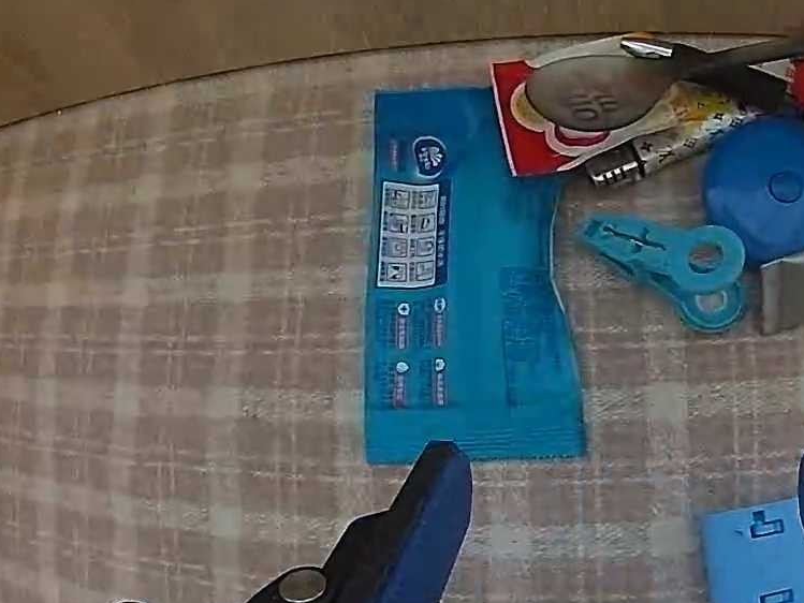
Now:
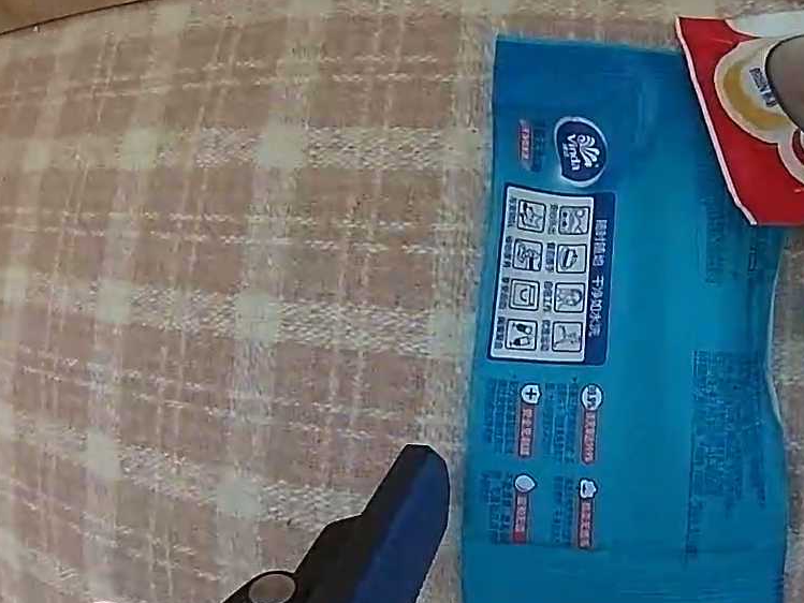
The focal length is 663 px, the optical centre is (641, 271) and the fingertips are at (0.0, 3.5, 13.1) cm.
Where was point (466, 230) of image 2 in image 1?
[362, 214]
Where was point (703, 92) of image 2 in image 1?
[501, 107]
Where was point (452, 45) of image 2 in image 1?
[351, 101]
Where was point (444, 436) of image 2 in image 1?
[353, 344]
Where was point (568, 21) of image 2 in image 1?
[423, 77]
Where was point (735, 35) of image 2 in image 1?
[530, 69]
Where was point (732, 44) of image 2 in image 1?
[527, 75]
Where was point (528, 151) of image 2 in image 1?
[396, 160]
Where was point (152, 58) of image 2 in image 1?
[153, 128]
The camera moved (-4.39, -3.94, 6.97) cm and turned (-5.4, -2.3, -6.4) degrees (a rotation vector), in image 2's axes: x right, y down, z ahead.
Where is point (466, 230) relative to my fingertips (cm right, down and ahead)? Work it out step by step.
In image 1: (362, 214)
Lens distortion: large, but it has little effect on this depth
Corrected for the turn = (362, 214) rotated by (5.4, 2.3, 6.4) degrees = (400, 122)
Disparity in y = 122 − 230 = -108 px
Pixels from centre = 122 − 271 = -149 px
Depth = (focal length × move down − pixels from centre × move ahead) / disparity = (663 × (-3.94) − (-149) × 6.97) / (-108) = (-2612.22 − (-1038.53)) / (-108) = -1573.69 / (-108) = 14.6 cm
Right of the camera = (x − centre x) × depth / focal length = (466 − 641) × 14.6 / 663 = -3.9 cm
Down from the camera = (y − centre y) × depth / focal length = (230 − 271) × 14.6 / 663 = -0.9 cm
Offset = (right, down, depth) − fingertips = (-3.9, -0.9, 14.6) − (0.0, 3.5, 13.1) = (-3.9, -4.4, 1.5) cm
Between the fingers? no
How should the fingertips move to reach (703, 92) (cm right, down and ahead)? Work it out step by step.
In image 1: (501, 107)
Lens distortion: small
Corrected for the turn = (501, 107) rotated by (5.4, 2.3, 6.4) degrees = (548, 27)
Disparity in x = 548 − 703 = -155 px
Pixels from centre = 548 − 641 = -93 px
Depth = (focal length × move right − pixels from centre × move ahead) / disparity = (663 × (-4.39) − (-93) × 6.97) / (-155) = (-2910.57 − (-648.21)) / (-155) = -2262.36 / (-155) = 14.6 cm
Right of the camera ≈ 1.4 cm
Down from the camera ≈ -4.1 cm
Offset = (right, down, depth) − fingertips = (1.4, -4.1, 14.6) − (0.0, 3.5, 13.1) = (1.4, -7.6, 1.5) cm
Between the fingers? no
